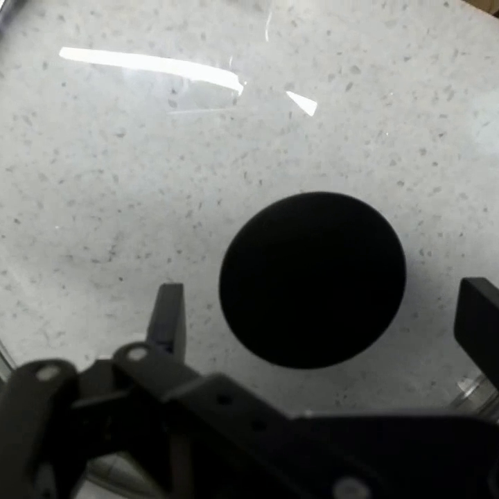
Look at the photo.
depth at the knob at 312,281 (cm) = 15.1
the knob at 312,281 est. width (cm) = 5.7
